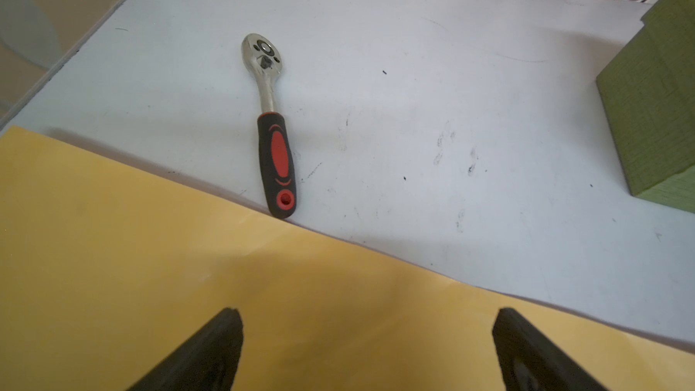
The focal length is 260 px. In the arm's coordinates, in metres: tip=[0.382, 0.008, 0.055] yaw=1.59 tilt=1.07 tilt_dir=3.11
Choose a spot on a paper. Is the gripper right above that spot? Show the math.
Paper: pixel (129, 254)
Where the gripper would land: (360, 337)
Error right in the image: about -0.126 m
Error up in the image: about 0.036 m
Image right, in the arm's axes = (cos(yaw), sin(yaw)) = (cos(1.59), sin(1.59)) = (-0.019, 1.000)
Image up, in the arm's axes = (-sin(yaw), cos(yaw)) = (-1.000, -0.019)
Move = error right * image right + error up * image up = -0.126 * (-0.019, 1.000) + 0.036 * (-1.000, -0.019) = (-0.034, -0.127) m
New position = tip + move = (0.382, 0.008) + (-0.034, -0.127) = (0.348, -0.119) m
Length of the move = sqrt((-0.034)^2 + (-0.127)^2) = 0.131 m
Lined up (within 0.02 m)? 0.131 >= 0.02, so no
